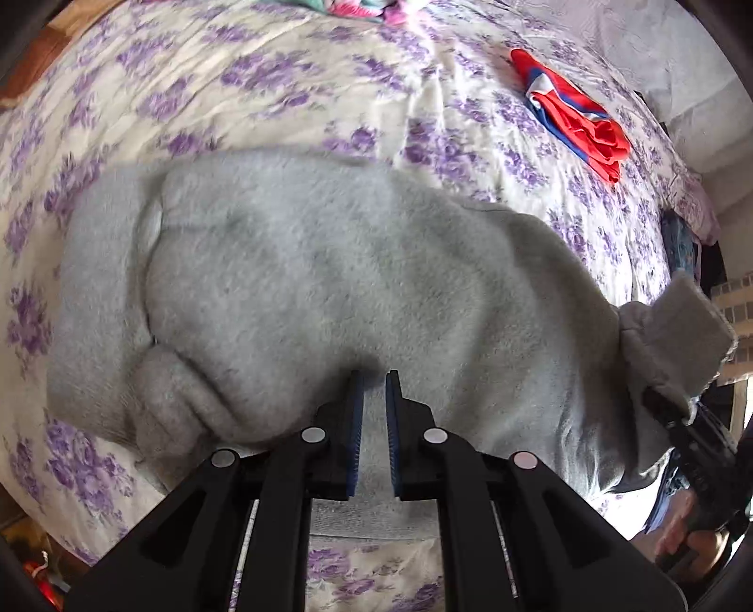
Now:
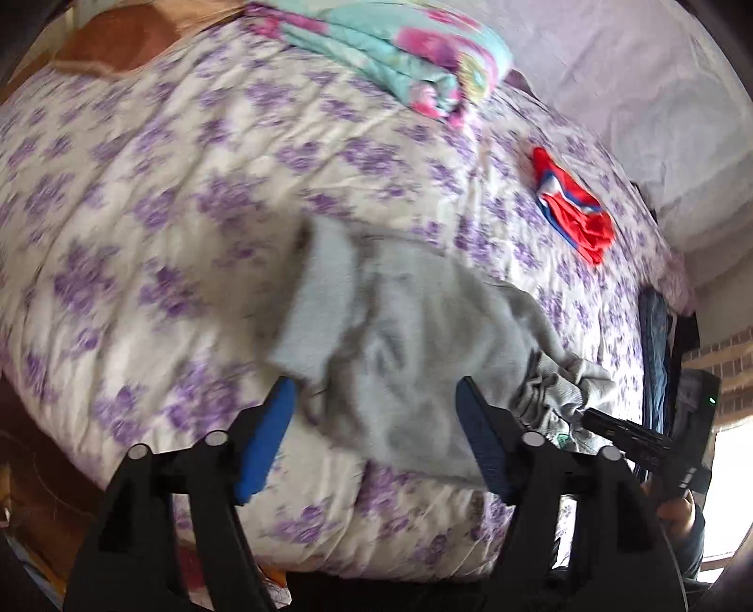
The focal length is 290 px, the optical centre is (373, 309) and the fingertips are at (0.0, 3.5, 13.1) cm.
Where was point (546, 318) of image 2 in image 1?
[572, 253]
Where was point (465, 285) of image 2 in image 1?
[420, 214]
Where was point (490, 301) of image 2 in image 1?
[474, 238]
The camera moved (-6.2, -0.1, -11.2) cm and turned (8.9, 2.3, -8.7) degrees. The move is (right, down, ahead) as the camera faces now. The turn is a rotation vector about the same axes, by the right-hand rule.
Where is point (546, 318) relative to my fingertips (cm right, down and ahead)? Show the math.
Match in image 1: (572, 253)
Lens distortion: too large to triangulate
Depth by eye ≈ 29.4 cm
Right of the camera ≈ 20.2 cm
Down from the camera ≈ 1.1 cm
From the fingertips = (right, down, depth) − fingertips = (20.2, 1.1, 29.4) − (0.0, 3.5, 13.1) = (20.2, -2.4, 16.3) cm
Between the fingers? no
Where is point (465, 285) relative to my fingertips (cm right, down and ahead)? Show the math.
Match in image 1: (420, 214)
Lens distortion: small
Without the rotation = (420, 214) rotated by (-8.9, -2.3, 8.7) degrees = (417, 269)
Disparity in x = 417 − 465 = -48 px
Pixels from centre = 417 − 373 = 44 px
Depth = (focal length × move right − pixels from centre × move ahead) / disparity = (290 × (-6.2) − 44 × (-11.2)) / (-48) = (-1798 − (-492.8)) / (-48) = -1305.2 / (-48) = 27.2 cm
Right of the camera ≈ 9.0 cm
Down from the camera ≈ -2.3 cm
From the fingertips = (right, down, depth) − fingertips = (9.0, -2.3, 27.2) − (0.0, 3.5, 13.1) = (9.0, -5.8, 14.1) cm
Between the fingers? no
